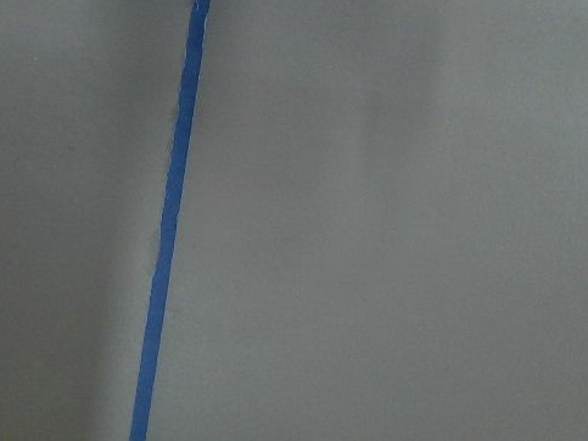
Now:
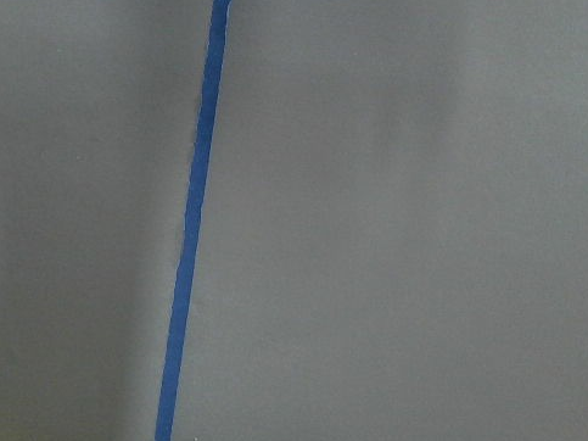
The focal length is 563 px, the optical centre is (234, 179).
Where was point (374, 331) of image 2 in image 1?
[346, 339]
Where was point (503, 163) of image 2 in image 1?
[472, 175]
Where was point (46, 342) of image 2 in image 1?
[20, 350]
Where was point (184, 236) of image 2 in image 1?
[160, 245]
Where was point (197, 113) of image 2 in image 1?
[174, 123]
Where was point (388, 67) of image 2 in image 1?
[362, 80]
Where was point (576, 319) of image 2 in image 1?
[540, 327]
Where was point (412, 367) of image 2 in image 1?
[382, 373]
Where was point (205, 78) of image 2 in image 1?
[182, 88]
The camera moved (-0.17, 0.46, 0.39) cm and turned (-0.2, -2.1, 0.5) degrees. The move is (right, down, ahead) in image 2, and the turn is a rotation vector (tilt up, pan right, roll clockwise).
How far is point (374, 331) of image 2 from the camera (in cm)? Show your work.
In image 1: (346, 339)
Lens distortion: small
With the camera's turn undone = (346, 339) rotated by (0.2, 2.1, -0.5) degrees = (369, 337)
Shift in y = 337 - 331 = 6 px, too small to triangulate
Depth ~ 33.7 cm
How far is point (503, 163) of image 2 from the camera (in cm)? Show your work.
In image 1: (472, 175)
Lens distortion: small
With the camera's turn undone = (472, 175) rotated by (0.2, 2.1, -0.5) degrees = (497, 171)
Shift in y = 171 - 163 = 8 px, too small to triangulate
Depth ~ 32.7 cm
